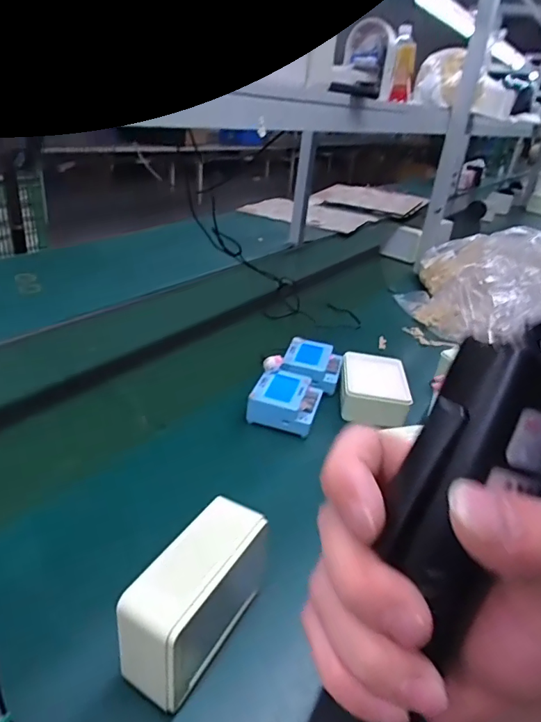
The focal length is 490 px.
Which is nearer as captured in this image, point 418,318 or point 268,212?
point 418,318

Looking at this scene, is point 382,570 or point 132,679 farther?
point 132,679

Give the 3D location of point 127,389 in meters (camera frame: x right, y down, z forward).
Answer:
(-0.221, 0.045, 0.752)

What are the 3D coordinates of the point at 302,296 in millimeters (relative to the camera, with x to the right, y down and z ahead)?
(80, -162, 1223)

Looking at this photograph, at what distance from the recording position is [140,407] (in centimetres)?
75.0

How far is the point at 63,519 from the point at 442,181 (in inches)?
50.09

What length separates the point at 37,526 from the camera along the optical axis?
26.19 inches

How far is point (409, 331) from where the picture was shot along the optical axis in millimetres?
1093

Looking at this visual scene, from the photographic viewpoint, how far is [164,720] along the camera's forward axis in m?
0.378

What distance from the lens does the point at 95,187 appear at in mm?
2109

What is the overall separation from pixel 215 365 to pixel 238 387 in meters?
0.051

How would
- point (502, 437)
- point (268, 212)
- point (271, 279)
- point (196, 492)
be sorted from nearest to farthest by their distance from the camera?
point (502, 437)
point (196, 492)
point (271, 279)
point (268, 212)

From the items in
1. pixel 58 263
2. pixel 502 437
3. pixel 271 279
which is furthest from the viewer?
pixel 58 263

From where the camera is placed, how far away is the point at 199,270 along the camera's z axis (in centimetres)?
114.6

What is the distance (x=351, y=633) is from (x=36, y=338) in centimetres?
72.1

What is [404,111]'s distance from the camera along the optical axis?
1.358 m

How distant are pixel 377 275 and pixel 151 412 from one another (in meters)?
0.864

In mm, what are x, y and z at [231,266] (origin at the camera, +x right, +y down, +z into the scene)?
(-88, -216, 1113)

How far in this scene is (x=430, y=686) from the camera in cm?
14.6

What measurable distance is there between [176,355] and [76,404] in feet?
0.540

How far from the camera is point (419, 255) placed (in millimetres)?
1471

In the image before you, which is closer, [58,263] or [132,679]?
[132,679]

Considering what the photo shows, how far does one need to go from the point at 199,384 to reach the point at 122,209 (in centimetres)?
169.1
